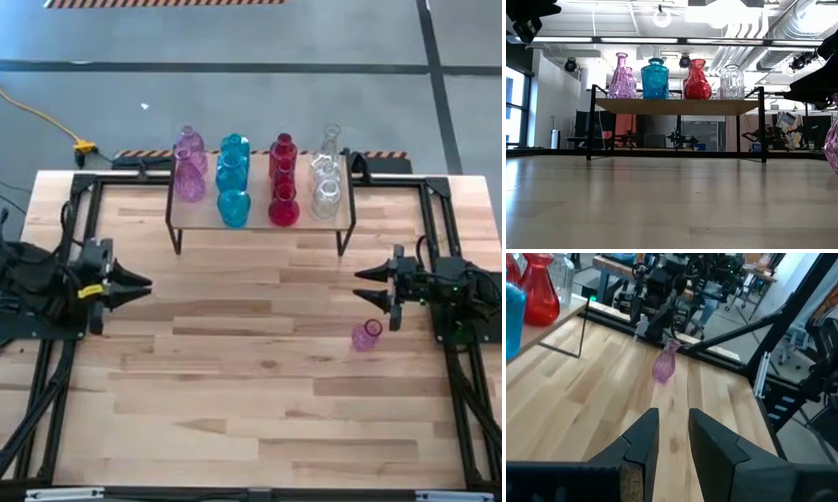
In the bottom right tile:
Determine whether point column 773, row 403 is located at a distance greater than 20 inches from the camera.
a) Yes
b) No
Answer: a) Yes
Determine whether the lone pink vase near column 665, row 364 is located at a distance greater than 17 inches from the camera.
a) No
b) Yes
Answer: b) Yes
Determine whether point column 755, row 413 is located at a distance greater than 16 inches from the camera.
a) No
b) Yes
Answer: b) Yes
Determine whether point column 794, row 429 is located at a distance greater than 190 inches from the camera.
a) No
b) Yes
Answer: a) No
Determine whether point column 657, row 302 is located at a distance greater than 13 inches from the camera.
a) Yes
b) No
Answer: a) Yes
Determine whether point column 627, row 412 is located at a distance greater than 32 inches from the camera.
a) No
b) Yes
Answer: a) No
